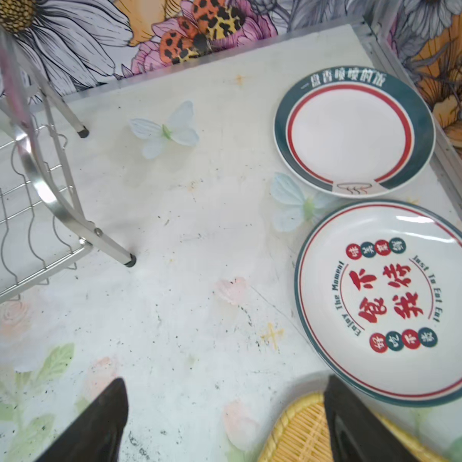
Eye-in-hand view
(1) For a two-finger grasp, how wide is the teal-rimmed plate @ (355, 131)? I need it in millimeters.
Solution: 205
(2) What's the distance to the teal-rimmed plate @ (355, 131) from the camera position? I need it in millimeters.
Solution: 366
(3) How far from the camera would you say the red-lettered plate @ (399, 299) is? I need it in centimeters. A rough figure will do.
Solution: 29
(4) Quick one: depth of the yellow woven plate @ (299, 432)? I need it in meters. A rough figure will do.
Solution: 0.24
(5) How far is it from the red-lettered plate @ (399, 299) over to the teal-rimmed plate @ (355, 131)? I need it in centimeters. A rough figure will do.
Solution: 22
